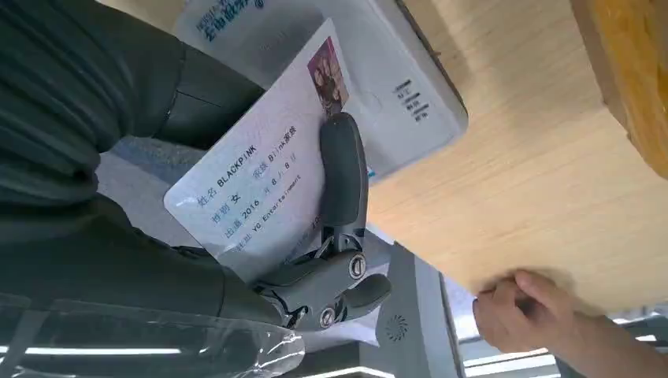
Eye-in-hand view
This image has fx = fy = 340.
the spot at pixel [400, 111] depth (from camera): 0.159 meters
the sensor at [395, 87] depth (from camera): 0.150 meters
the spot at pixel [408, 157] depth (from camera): 0.183 meters
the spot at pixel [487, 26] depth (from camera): 0.157 meters
